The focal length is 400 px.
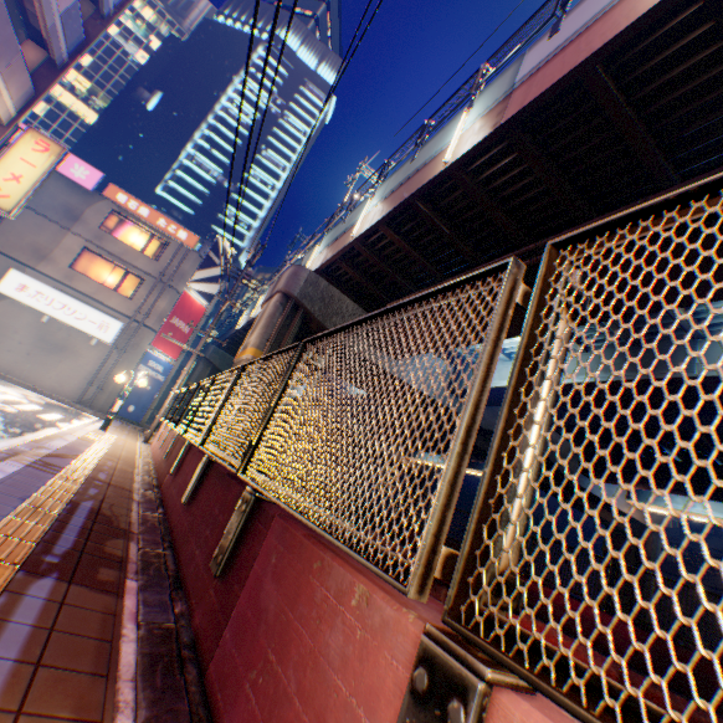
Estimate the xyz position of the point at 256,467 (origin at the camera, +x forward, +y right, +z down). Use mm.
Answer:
(2954, -775, 776)

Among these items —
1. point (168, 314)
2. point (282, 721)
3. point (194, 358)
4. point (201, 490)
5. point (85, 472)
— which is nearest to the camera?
point (282, 721)

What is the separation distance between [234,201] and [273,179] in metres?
7.64

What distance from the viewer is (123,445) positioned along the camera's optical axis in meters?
12.2

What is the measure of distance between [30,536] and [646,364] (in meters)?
15.1

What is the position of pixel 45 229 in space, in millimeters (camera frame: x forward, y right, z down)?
(22795, -18407, -7757)

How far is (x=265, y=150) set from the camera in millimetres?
59508

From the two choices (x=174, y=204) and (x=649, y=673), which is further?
(x=174, y=204)

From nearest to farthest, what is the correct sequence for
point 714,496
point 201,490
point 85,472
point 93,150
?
point 201,490
point 85,472
point 714,496
point 93,150

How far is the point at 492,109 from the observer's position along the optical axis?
9.15 meters

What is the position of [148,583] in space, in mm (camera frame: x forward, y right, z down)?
(3341, -1767, 1829)

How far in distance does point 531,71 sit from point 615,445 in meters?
21.5

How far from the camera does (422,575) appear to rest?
1.13m

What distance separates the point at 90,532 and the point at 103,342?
77.8 feet

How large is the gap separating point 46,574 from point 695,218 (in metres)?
4.01

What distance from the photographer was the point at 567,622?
10.8 m

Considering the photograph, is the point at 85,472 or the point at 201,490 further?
the point at 85,472

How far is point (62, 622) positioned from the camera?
2.37 meters

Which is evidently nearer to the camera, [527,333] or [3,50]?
[527,333]

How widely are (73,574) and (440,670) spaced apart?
3125 millimetres

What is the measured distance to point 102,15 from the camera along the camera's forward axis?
15754mm

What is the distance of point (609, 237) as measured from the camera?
3.90 feet

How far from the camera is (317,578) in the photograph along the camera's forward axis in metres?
1.89
